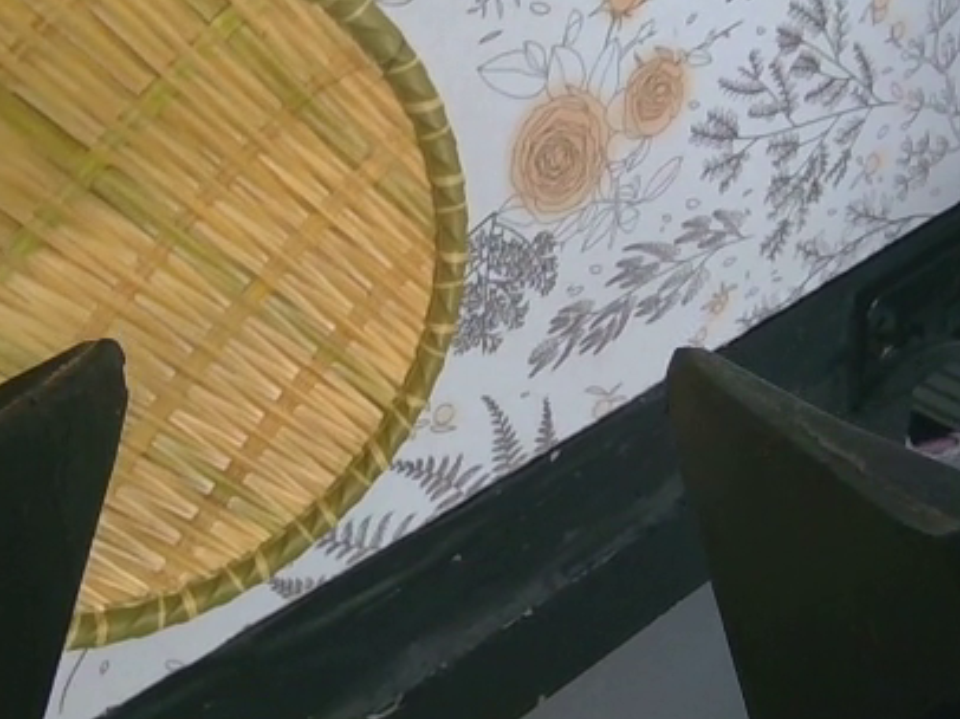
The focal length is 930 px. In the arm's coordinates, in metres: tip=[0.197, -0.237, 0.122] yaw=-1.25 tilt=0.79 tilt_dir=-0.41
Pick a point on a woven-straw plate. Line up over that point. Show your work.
Woven-straw plate: at (67, 244)
Spot straight below the gripper: (182, 224)
Offset right in the image ≈ -0.027 m
Offset up in the image ≈ -0.001 m
Image right, in the arm's axes = (cos(yaw), sin(yaw)) = (cos(-1.25), sin(-1.25)) = (0.315, -0.949)
Image up, in the arm's axes = (-sin(yaw), cos(yaw)) = (0.949, 0.315)
Move = offset right × image right + offset up × image up = -0.027 × (0.315, -0.949) + (-0.001) × (0.949, 0.315) = (-0.009, 0.025) m
Target = tip + move = (0.197, -0.237) + (-0.009, 0.025) = (0.188, -0.212) m
Distance to move = √((-0.009)² + 0.025²) = 0.027 m
Lined up already (within 0.02 m)? 0.027 ≥ 0.02, so no
